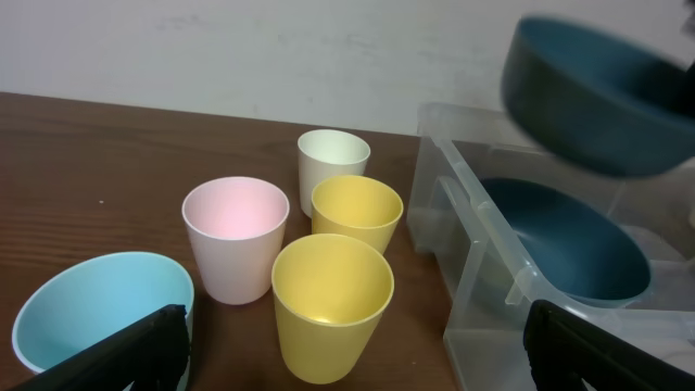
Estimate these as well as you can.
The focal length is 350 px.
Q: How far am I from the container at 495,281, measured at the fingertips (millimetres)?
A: 132 millimeters from the fingertips.
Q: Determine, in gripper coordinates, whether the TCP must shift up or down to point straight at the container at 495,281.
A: The gripper should go down.
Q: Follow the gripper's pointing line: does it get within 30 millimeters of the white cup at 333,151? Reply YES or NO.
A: NO.
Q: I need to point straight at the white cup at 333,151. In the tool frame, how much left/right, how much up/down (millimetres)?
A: It's 18 millimeters left and 55 millimeters down.
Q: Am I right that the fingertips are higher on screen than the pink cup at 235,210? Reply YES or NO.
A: NO.
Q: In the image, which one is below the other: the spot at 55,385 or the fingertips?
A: In the image, the spot at 55,385 is below the fingertips.
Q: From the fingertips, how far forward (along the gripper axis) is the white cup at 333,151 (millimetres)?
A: Roughly 301 millimeters.
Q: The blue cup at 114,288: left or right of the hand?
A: Going by the photo, left.
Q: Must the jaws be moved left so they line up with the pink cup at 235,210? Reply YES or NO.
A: YES.
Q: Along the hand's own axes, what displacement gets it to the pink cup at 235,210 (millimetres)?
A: It's 96 millimeters left, 68 millimeters down and 189 millimeters forward.
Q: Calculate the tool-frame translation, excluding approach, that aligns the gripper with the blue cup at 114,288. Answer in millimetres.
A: The sideways and vertical offset from the gripper's axis to the blue cup at 114,288 is 139 millimeters left and 68 millimeters down.
